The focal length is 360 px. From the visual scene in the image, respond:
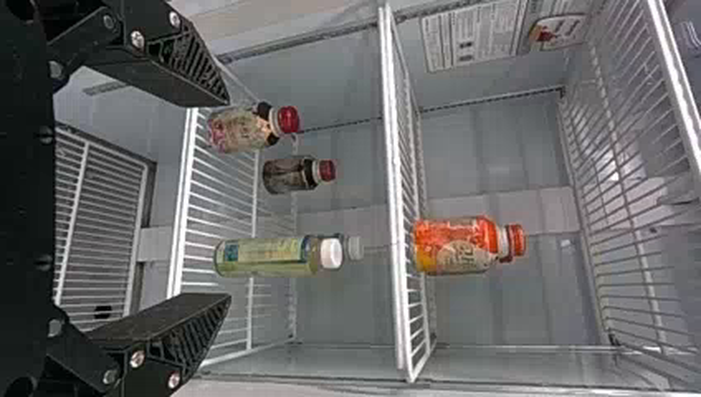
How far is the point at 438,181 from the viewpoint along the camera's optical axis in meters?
0.75

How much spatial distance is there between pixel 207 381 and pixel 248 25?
18.39 inches

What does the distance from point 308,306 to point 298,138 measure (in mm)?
383

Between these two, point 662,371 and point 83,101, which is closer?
point 662,371

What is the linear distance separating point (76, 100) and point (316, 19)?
516mm

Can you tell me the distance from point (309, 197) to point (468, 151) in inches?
14.10

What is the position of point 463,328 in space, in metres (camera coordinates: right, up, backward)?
(0.201, -0.246, -0.668)

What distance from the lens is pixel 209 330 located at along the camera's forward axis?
0.512 feet

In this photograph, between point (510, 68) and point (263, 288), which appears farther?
point (263, 288)

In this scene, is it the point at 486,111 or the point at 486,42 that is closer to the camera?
the point at 486,42

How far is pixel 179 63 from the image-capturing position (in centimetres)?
13.6

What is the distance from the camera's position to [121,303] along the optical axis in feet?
2.84

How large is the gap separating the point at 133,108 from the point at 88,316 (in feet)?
1.57

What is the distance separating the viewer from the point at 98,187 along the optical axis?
33.15 inches

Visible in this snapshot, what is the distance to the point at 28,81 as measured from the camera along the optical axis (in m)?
0.08

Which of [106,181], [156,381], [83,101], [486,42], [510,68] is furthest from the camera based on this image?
[106,181]

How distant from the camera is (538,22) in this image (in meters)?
0.51

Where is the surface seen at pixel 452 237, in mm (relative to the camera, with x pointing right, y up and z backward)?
(114, -48, -426)

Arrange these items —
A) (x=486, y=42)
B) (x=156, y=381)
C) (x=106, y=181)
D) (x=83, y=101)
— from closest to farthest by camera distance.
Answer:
(x=156, y=381) → (x=486, y=42) → (x=83, y=101) → (x=106, y=181)

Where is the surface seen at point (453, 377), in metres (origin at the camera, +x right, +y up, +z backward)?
(0.107, -0.198, -0.390)

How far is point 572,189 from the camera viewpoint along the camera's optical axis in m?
0.66

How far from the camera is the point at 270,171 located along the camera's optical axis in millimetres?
652

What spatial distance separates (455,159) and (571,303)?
13.34 inches
